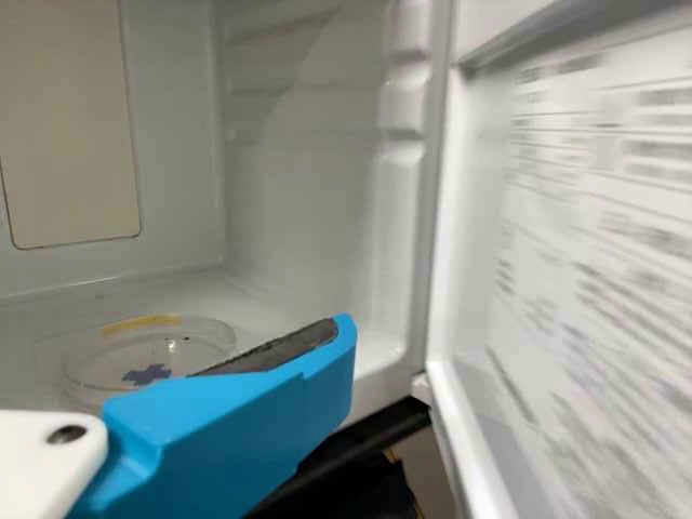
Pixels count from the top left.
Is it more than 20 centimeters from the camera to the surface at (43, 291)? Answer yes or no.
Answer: yes
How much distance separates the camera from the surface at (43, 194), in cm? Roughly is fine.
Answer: 36 centimeters
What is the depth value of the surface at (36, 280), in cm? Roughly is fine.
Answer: 37 centimeters
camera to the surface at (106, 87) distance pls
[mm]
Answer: 363 millimeters
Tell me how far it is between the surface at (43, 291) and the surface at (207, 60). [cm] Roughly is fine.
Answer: 22 centimeters
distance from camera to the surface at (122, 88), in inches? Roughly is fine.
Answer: 15 inches
